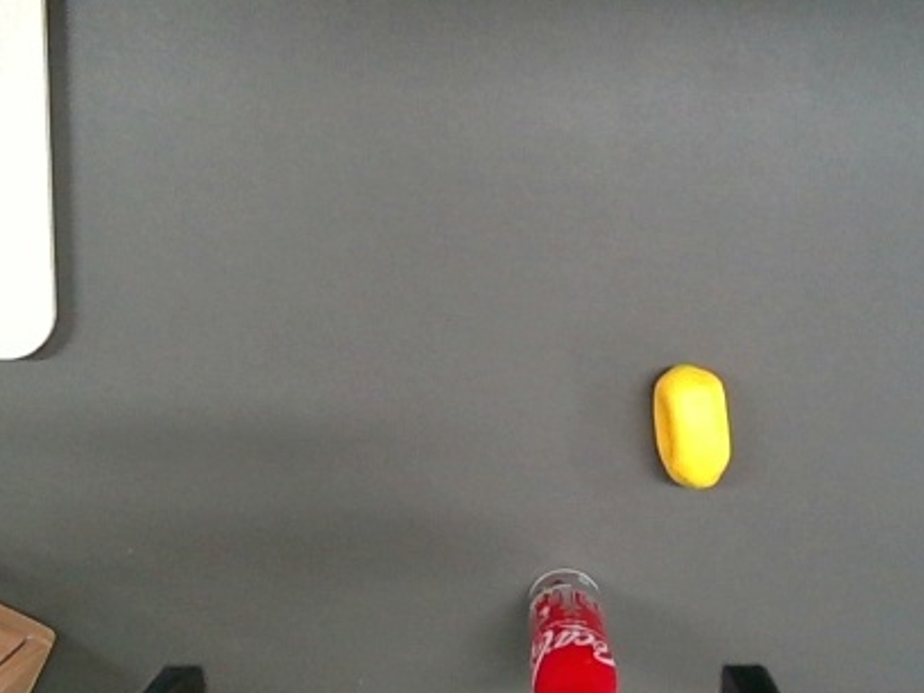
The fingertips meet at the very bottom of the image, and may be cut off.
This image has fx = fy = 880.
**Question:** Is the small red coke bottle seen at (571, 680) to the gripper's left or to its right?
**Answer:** Right, judging by the image.

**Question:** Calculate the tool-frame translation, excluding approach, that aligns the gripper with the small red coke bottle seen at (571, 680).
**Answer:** Move the gripper 43 millimeters right and 158 millimeters down.

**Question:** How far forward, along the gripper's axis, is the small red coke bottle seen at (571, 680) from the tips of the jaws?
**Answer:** About 323 millimeters.

